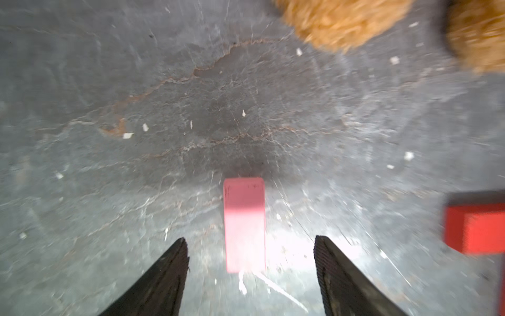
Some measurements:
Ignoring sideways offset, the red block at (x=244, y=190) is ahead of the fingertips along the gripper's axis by 3.3 centimetres.
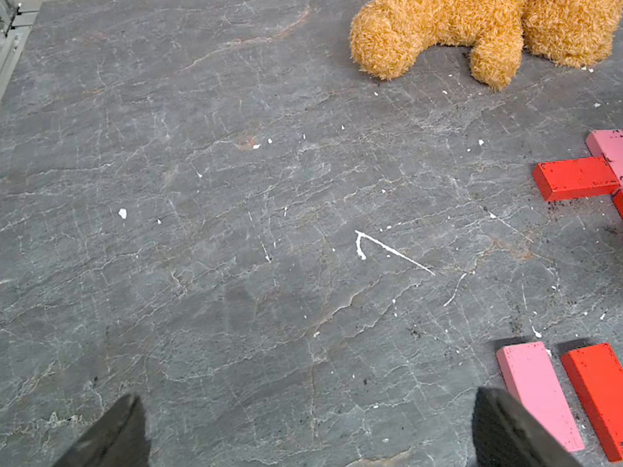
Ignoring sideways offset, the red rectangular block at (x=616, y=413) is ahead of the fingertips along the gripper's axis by 11.3 centimetres.
